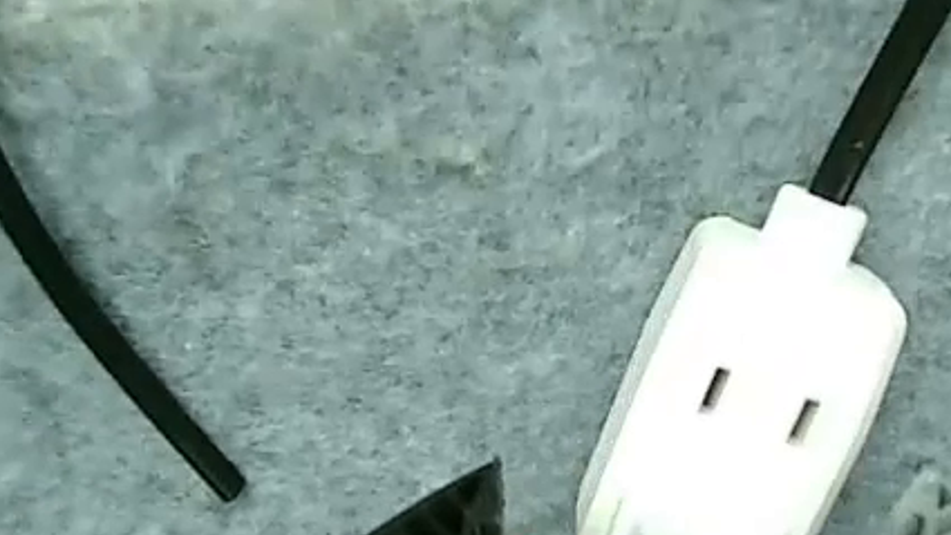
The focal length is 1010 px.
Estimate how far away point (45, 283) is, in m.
0.138
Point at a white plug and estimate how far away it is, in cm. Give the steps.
Pixel: (770, 341)
Edge pixels: (613, 407), (839, 485)
Span in pixels = sqrt((839 - 613)^2 + (485 - 407)^2) = 239 px
Physical span: about 3.1 cm
Depth = focal length * physical span / span in pixels = 1010 * 3.1 / 239 = 13.1 cm
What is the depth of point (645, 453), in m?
0.133
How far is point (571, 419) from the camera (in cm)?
15.1
